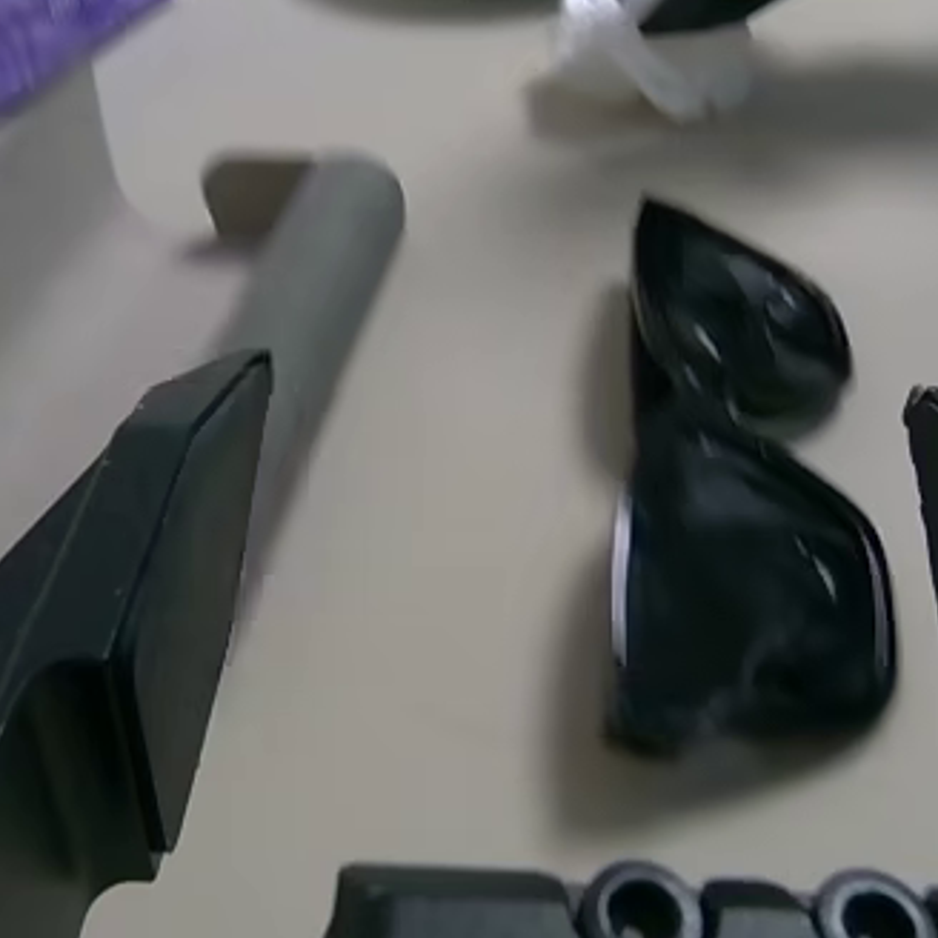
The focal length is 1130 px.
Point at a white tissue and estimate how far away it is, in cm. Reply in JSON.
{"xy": [693, 75], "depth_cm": 35.6}
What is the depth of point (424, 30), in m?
0.431
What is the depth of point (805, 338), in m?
0.257
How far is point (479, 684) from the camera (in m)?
0.206
